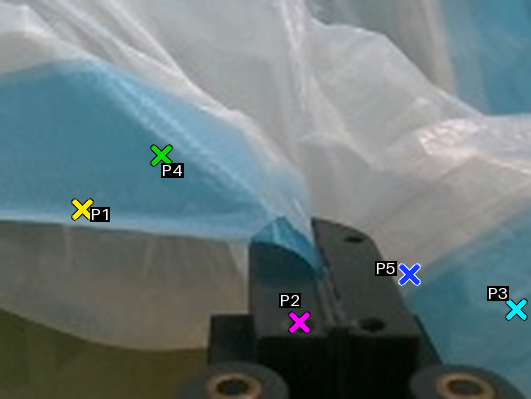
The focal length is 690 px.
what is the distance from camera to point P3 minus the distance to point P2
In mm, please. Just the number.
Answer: 43
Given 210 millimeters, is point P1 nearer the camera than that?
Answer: Yes.
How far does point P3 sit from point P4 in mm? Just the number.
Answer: 72
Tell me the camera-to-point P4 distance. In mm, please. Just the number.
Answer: 105
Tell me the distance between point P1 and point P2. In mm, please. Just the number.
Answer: 42
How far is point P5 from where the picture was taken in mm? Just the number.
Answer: 131
